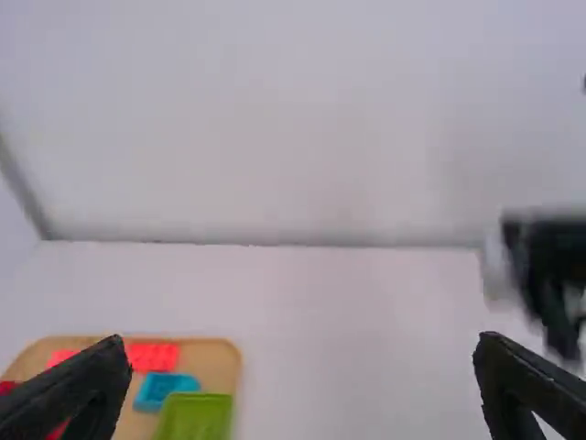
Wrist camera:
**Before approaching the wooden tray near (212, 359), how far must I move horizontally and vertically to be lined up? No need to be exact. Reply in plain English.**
The offset is 10 centimeters left and 25 centimeters down.

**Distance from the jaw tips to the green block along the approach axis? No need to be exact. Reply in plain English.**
About 15 centimeters along the axis.

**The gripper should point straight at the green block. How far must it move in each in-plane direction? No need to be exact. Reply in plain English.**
10 centimeters left and 24 centimeters down should do it.

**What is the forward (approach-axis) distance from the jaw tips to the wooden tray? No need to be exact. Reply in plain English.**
Close to 23 centimeters.

